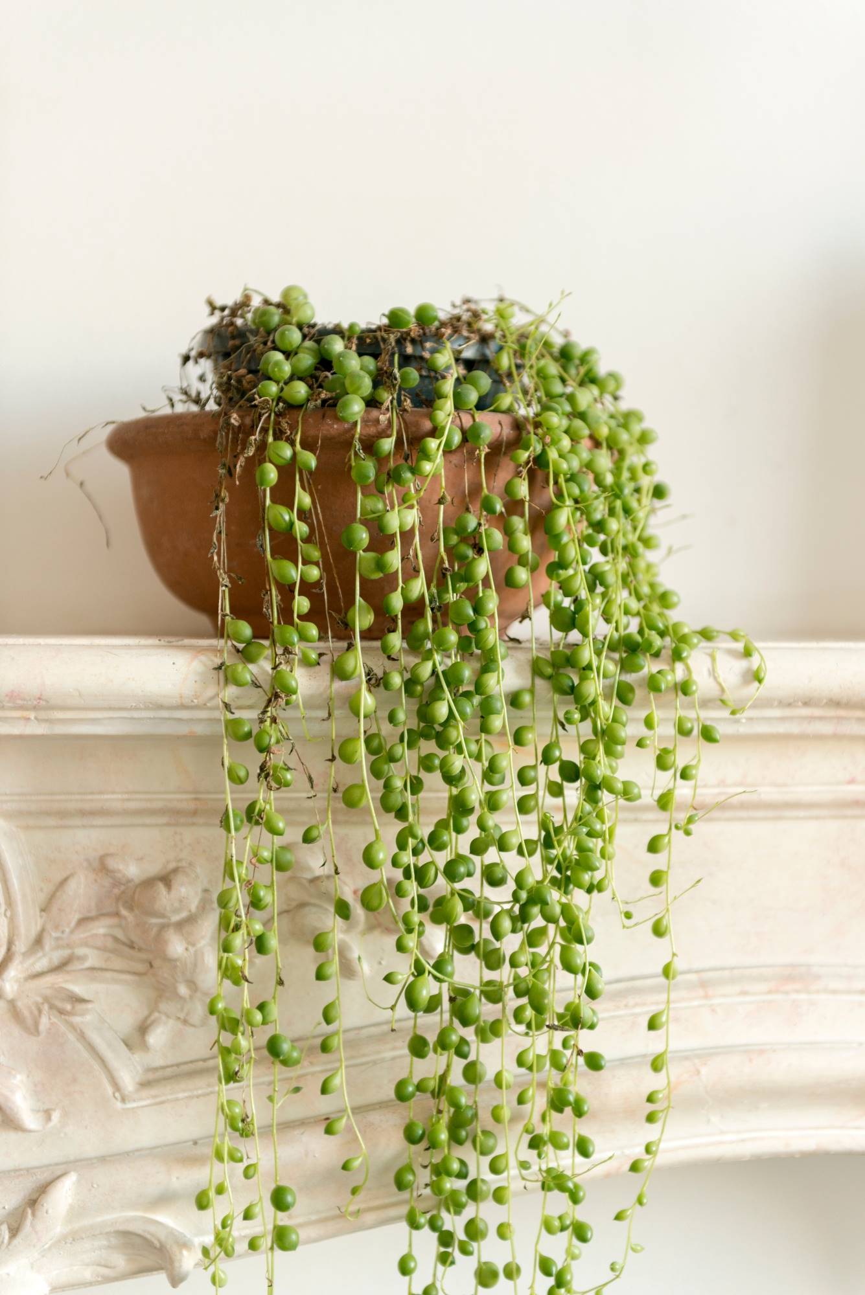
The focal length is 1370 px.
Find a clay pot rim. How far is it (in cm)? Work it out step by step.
Location: (322, 419)
Opposite edges: (109, 435), (513, 419)
Size in pixels = sqrt((513 - 109)**2 + (435 - 419)**2) = 404 px
True size ~ 19.9 cm
Distance from the camera = focal length * true size / size in pixels = 1370 * 19.9 / 404 = 67.5 cm
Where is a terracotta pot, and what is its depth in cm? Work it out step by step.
Location: (193, 483)
Opposite edges: (135, 502), (539, 522)
Size in pixels = sqrt((539 - 135)**2 + (522 - 502)**2) = 404 px
True size ~ 20.1 cm
Distance from the camera = focal length * true size / size in pixels = 1370 * 20.1 / 404 = 68.2 cm
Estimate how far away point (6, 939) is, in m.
0.692
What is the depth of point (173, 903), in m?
0.689
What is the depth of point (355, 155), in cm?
91.7
